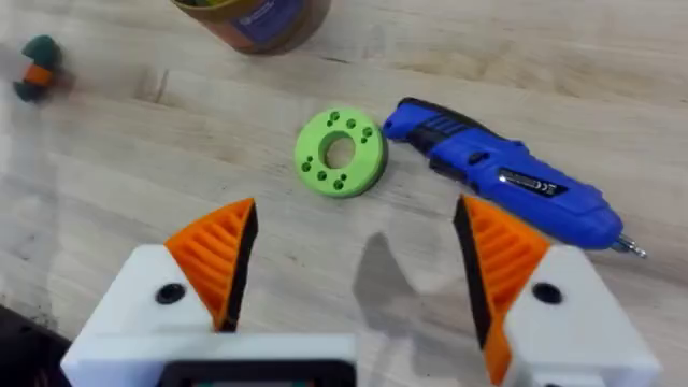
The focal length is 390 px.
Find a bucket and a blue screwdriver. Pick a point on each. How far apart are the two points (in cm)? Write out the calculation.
Bucket: at (256, 25), depth ≈ 38.7 cm
Blue screwdriver: at (486, 160), depth ≈ 31.9 cm
Offset in the image plane ≈ 24.5 cm
Depth offset = 38.7 − 31.9 = 6.8 cm
Distance = √(offset in the image plane² + depth offset²) = √(24.5² + 6.8²) = 25.4 cm
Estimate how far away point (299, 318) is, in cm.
37.9
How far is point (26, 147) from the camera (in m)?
0.52
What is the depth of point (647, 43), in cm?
34.1
